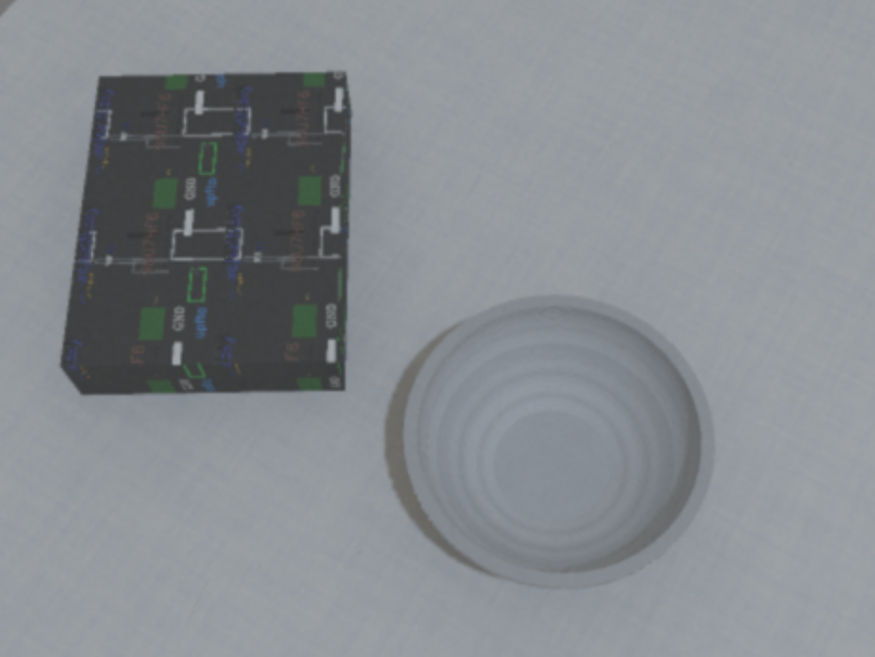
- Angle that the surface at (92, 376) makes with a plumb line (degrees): 0°
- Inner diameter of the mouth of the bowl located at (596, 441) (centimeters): 8.8 cm
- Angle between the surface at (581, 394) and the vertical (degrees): 57°
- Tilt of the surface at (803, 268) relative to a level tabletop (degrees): 0°
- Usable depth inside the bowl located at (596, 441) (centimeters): 3.0 cm
